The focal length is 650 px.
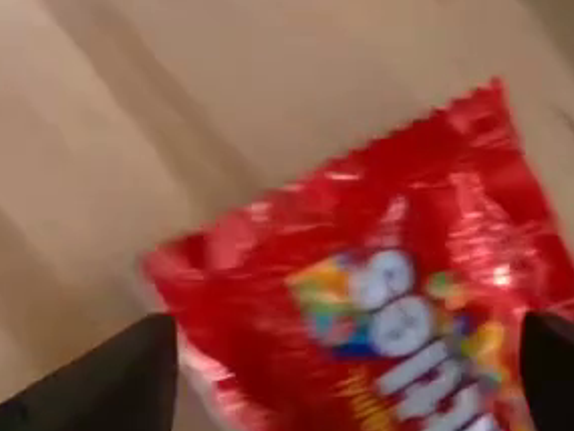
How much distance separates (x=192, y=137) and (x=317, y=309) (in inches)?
1.57

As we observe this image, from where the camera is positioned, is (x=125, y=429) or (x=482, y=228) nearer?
(x=125, y=429)

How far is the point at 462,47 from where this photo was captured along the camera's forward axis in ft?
0.404

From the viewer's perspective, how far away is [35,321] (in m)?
0.126

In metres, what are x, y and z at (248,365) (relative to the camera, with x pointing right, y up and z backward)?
(-0.007, -0.027, -0.116)

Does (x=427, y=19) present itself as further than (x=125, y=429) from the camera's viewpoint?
Yes

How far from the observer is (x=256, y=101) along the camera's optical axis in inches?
4.89

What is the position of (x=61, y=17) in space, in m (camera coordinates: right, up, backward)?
(-0.042, 0.037, -0.124)

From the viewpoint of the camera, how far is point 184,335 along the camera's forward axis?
116 mm

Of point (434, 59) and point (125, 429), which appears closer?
point (125, 429)

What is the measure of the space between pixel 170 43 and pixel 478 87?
5.9 centimetres

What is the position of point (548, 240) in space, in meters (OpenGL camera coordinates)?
(0.049, -0.005, -0.120)

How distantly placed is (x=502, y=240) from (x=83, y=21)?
88 millimetres

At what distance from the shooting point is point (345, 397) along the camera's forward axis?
11.5cm

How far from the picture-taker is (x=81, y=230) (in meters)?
0.126

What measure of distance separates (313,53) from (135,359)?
68 mm

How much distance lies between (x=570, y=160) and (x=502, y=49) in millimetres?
25

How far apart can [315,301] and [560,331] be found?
4.1 centimetres

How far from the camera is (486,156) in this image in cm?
11.8

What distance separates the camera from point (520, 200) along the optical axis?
4.70 inches

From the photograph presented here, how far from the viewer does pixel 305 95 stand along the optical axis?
0.407ft
